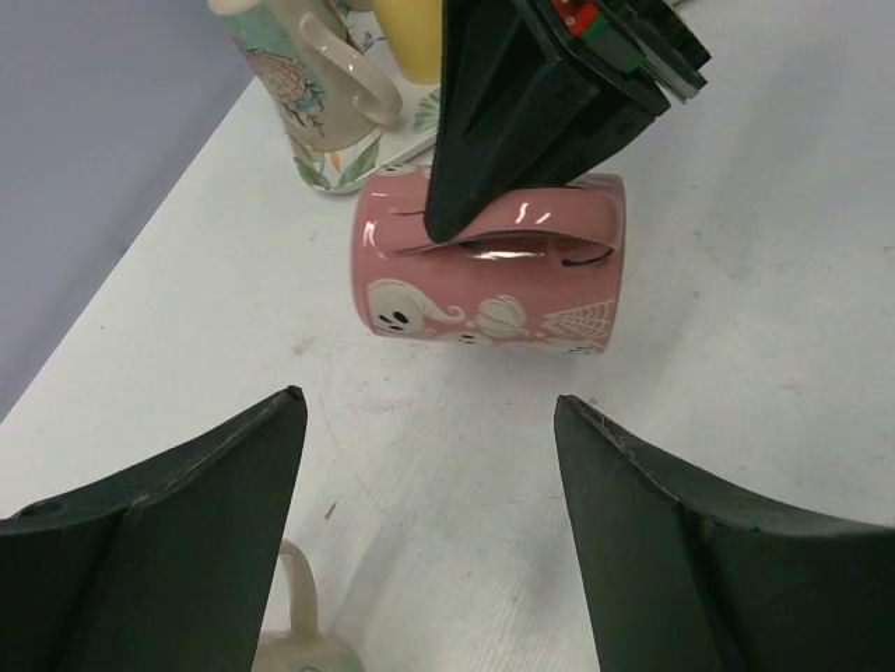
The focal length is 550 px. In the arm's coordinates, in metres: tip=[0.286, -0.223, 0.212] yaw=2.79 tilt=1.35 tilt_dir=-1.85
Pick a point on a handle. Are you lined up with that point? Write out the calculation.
Handle: pixel (299, 577)
Going straight down, the gripper lands at: (548, 516)
Offset right in the image ≈ -0.115 m
Offset up in the image ≈ -0.036 m
Image right, in the arm's axes = (cos(yaw), sin(yaw)) = (cos(2.79), sin(2.79)) = (-0.939, 0.344)
Image up, in the arm's axes = (-sin(yaw), cos(yaw)) = (-0.344, -0.939)
Move = offset right × image right + offset up × image up = -0.115 × (-0.939, 0.344) + (-0.036) × (-0.344, -0.939) = (0.120, -0.006) m
Goal = tip + move = (0.286, -0.223) + (0.120, -0.006) = (0.406, -0.229) m
Length of the move = √(0.120² + (-0.006)²) = 0.120 m
Lined up (within 0.02 m)? 0.120 ≥ 0.02, so no
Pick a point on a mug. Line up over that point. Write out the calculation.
Mug: pixel (529, 276)
Going straight down, the gripper lands at: (548, 516)
Offset right in the image ≈ 0.021 m (as if seen from straight overhead; perspective puts the point's pixel left of the landing spot)
Offset up in the image ≈ 0.071 m
Image right, in the arm's axes = (cos(yaw), sin(yaw)) = (cos(2.79), sin(2.79)) = (-0.939, 0.344)
Image up, in the arm's axes = (-sin(yaw), cos(yaw)) = (-0.344, -0.939)
Move = offset right × image right + offset up × image up = 0.021 × (-0.939, 0.344) + 0.071 × (-0.344, -0.939) = (-0.044, -0.059) m
Goal = tip + move = (0.286, -0.223) + (-0.044, -0.059) = (0.242, -0.282) m
Length of the move = √((-0.044)² + (-0.059)²) = 0.074 m
Lined up already (within 0.02 m)? 0.074 ≥ 0.02, so no
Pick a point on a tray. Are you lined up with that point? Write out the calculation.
Tray: pixel (340, 171)
Going straight down, the gripper lands at: (548, 516)
Offset right in the image ≈ -0.161 m
Offset up in the image ≈ 0.297 m
Image right, in the arm's axes = (cos(yaw), sin(yaw)) = (cos(2.79), sin(2.79)) = (-0.939, 0.344)
Image up, in the arm's axes = (-sin(yaw), cos(yaw)) = (-0.344, -0.939)
Move = offset right × image right + offset up × image up = -0.161 × (-0.939, 0.344) + 0.297 × (-0.344, -0.939) = (0.049, -0.334) m
Goal = tip + move = (0.286, -0.223) + (0.049, -0.334) = (0.335, -0.557) m
Length of the move = √(0.049² + (-0.334)²) = 0.338 m
Lined up (within 0.02 m)? 0.338 ≥ 0.02, so no
